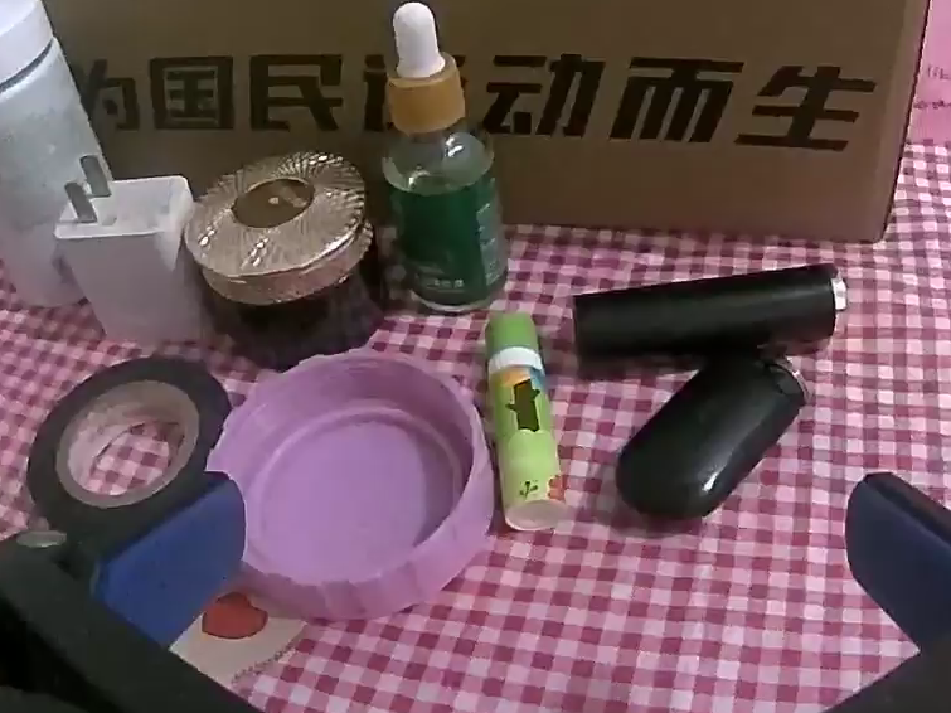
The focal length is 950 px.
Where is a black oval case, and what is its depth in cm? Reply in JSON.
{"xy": [708, 457], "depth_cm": 23.1}
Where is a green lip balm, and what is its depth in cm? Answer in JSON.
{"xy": [525, 420], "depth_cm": 24.4}
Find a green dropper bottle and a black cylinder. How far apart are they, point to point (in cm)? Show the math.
Green dropper bottle: at (444, 199), depth ≈ 26.3 cm
Black cylinder: at (708, 313), depth ≈ 26.0 cm
Difference in the image plane ≈ 8.0 cm
Depth difference = 26.3 - 26.0 = 0.3 cm
Straight-line distance = sqrt(difference in the image plane^2 + depth difference^2) = sqrt(8.0^2 + 0.3^2) = 8.0 cm
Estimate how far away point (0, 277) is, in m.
0.33
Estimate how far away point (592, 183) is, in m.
0.30
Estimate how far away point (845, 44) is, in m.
0.25
